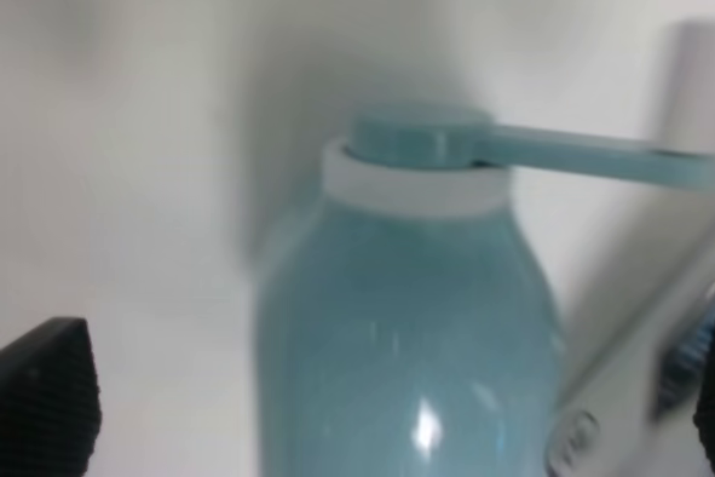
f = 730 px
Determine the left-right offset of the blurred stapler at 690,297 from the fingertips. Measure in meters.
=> Right: 0.079 m
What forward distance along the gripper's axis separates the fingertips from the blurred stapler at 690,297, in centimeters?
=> ~6.9 cm
